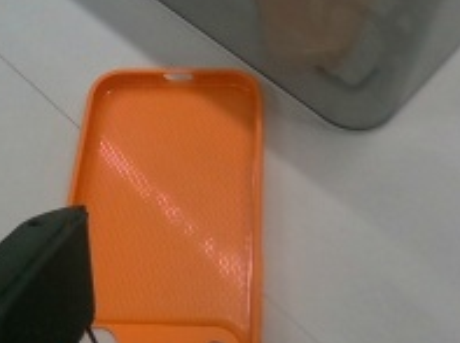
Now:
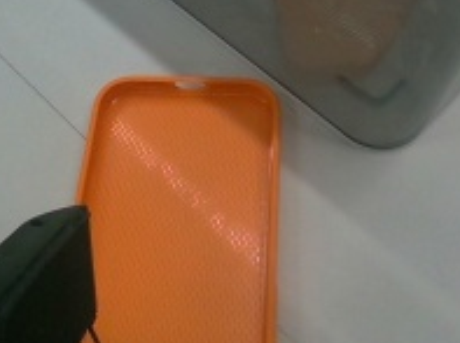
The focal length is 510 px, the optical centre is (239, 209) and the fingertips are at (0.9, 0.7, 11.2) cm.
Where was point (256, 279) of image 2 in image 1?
[242, 251]
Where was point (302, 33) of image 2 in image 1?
[279, 23]
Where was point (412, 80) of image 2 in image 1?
[384, 68]
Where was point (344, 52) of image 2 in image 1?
[320, 44]
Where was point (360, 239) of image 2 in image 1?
[340, 213]
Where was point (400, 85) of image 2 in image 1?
[373, 72]
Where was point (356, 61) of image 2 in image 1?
[331, 52]
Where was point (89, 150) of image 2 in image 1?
[84, 139]
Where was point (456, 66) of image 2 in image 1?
[420, 47]
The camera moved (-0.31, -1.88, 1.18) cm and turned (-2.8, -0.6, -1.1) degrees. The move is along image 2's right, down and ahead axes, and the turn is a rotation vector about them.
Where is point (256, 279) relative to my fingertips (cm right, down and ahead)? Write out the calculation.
Same point in image 1: (242, 251)
Lens distortion: small
With the camera's turn undone = (242, 251) rotated by (2.8, 0.6, 1.1) degrees = (247, 226)
Shift in y = 226 − 279 = -53 px
Pixels from centre = 226 − 209 = 17 px
Depth = (focal length × move down − pixels from centre × move ahead) / shift = (510 × (-1.88) − 17 × 1.18) / (-53) = (-958.8 − 20.06) / (-53) = -978.86 / (-53) = 18.5 cm
Right of the camera = (x − centre x) × depth / focal length = (256 − 239) × 18.5 / 510 = 0.6 cm
Down from the camera = (y − centre y) × depth / focal length = (279 − 209) × 18.5 / 510 = 2.5 cm
From the fingertips = (right, down, depth) − fingertips = (0.6, 2.5, 18.5) − (0.9, 0.7, 11.2) = (-0.3, 1.8, 7.3) cm
Between the fingers? no
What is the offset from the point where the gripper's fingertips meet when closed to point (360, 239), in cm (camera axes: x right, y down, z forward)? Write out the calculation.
Same point in image 1: (340, 213)
Lens distortion: small
With the camera's turn undone = (340, 213) rotated by (2.8, 0.6, 1.1) degrees = (346, 190)
Shift in y = 190 − 239 = -49 px
Pixels from centre = 190 − 209 = -19 px
Depth = (focal length × move down − pixels from centre × move ahead) / shift = (510 × (-1.88) − (-19) × 1.18) / (-49) = (-958.8 − (-22.42)) / (-49) = -936.38 / (-49) = 19.1 cm
Right of the camera = (x − centre x) × depth / focal length = (360 − 239) × 19.1 / 510 = 4.5 cm
Down from the camera = (y − centre y) × depth / focal length = (239 − 209) × 19.1 / 510 = 1.1 cm
From the fingertips = (right, down, depth) − fingertips = (4.5, 1.1, 19.1) − (0.9, 0.7, 11.2) = (3.6, 0.4, 7.9) cm
Between the fingers? no
